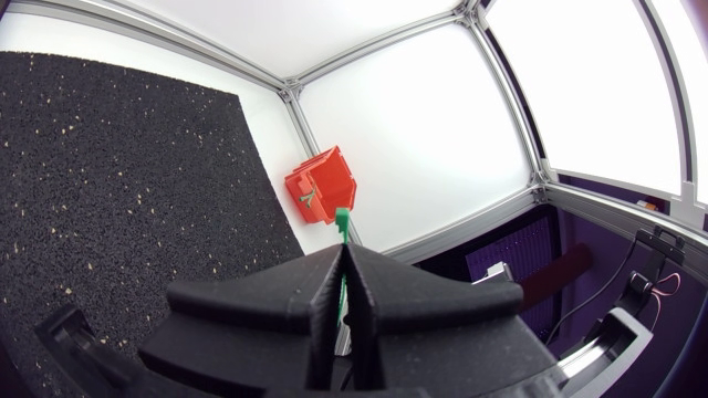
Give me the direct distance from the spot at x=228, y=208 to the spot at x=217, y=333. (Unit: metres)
0.361 m

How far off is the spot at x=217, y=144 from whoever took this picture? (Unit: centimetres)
39.1 cm

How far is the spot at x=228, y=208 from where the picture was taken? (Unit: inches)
14.2 in

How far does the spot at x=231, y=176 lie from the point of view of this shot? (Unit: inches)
15.7 in

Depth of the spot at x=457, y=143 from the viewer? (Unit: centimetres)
80.4 cm

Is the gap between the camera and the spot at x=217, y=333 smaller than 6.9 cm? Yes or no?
yes

